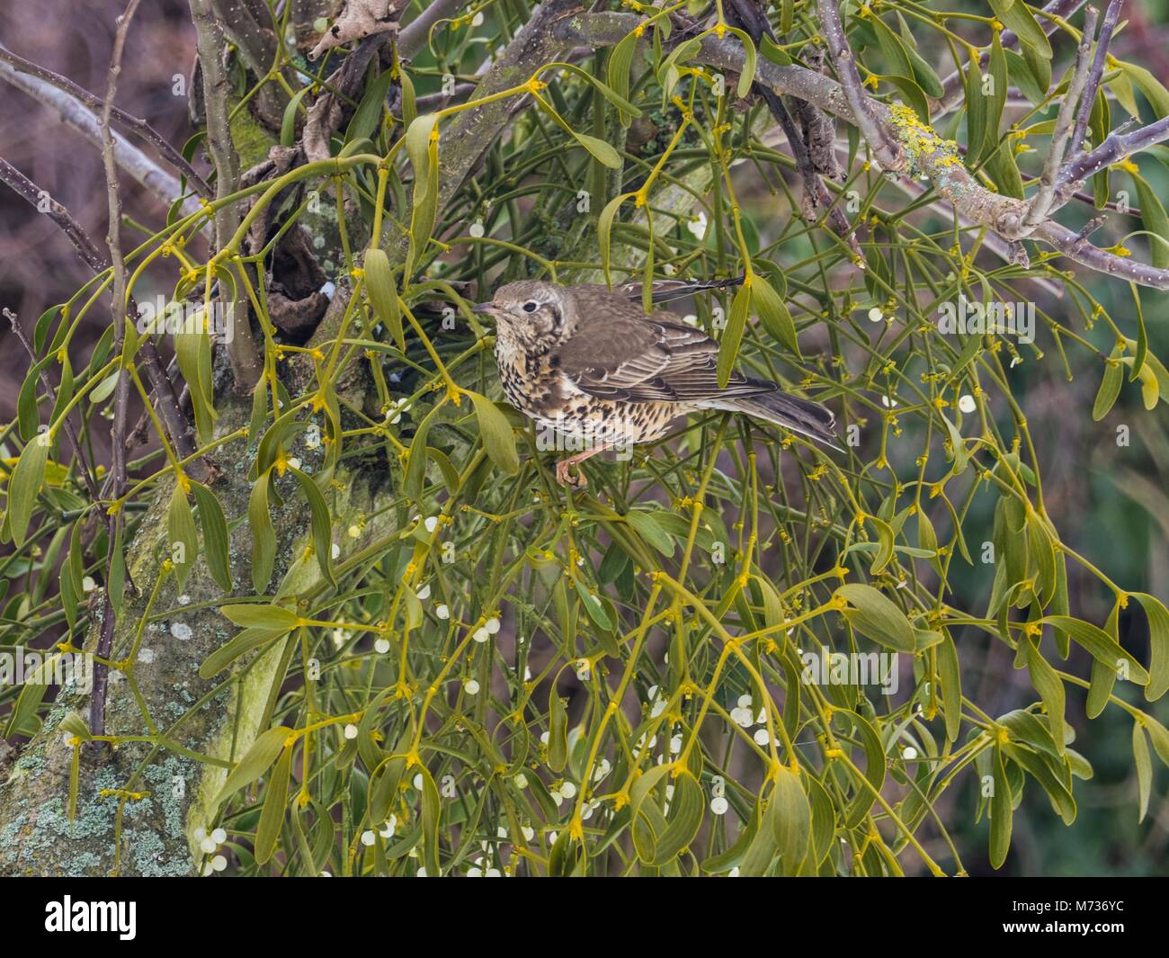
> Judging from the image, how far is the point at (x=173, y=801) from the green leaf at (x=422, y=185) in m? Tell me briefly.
About 0.57m.
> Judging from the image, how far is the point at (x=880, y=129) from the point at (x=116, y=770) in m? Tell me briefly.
About 0.76m.
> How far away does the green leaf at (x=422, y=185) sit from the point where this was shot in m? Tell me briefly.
Its depth is about 1.07m.
